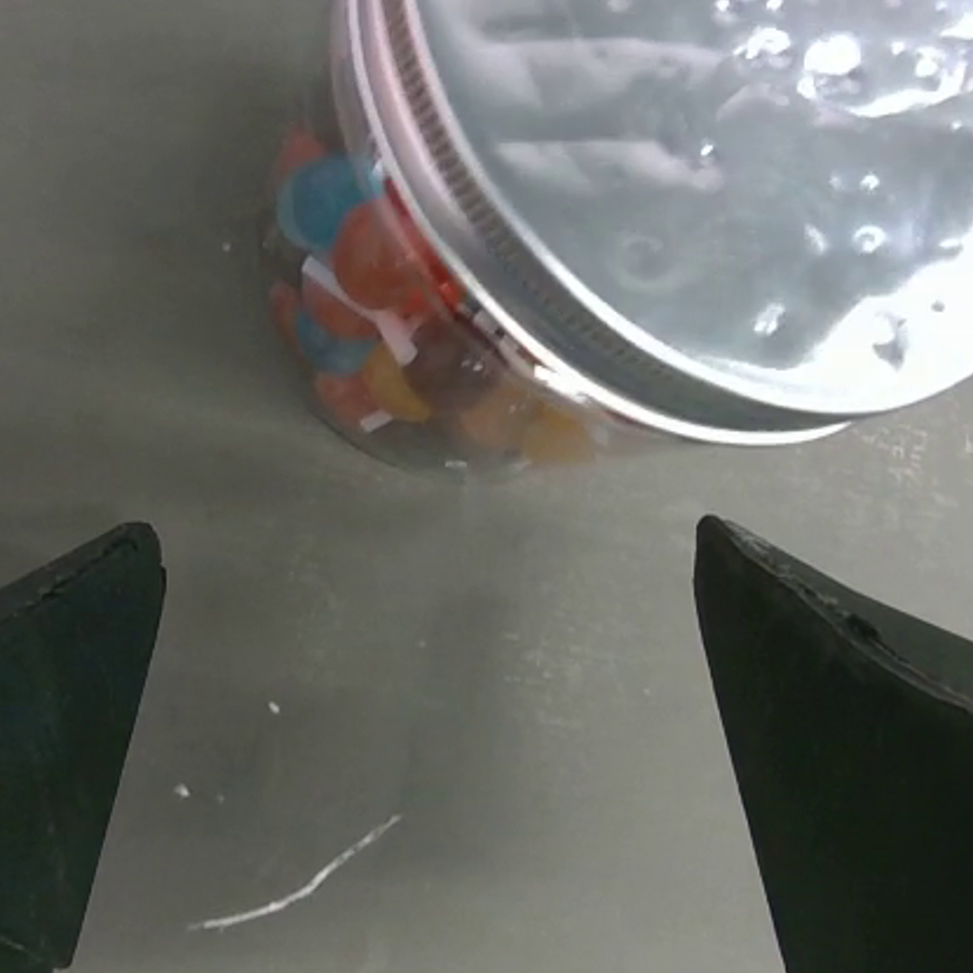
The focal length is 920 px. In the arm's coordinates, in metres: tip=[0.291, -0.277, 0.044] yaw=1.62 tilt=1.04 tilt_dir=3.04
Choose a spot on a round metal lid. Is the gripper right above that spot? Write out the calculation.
Round metal lid: pixel (767, 109)
Going straight down, the gripper lands at: (392, 547)
Offset right in the image: about 0.015 m
Offset up in the image: about 0.039 m
Image right, in the arm's axes = (cos(yaw), sin(yaw)) = (cos(1.62), sin(1.62)) = (-0.049, 0.999)
Image up, in the arm's axes = (-sin(yaw), cos(yaw)) = (-0.999, -0.049)
Move = offset right * image right + offset up * image up = 0.015 * (-0.049, 0.999) + 0.039 * (-0.999, -0.049) = (-0.040, 0.013) m
Goal = tip + move = (0.291, -0.277) + (-0.040, 0.013) = (0.251, -0.264) m
Length of the move = sqrt((-0.040)^2 + 0.013^2) = 0.042 m
Lined up (within 0.02 m)? 0.042 >= 0.02, so no
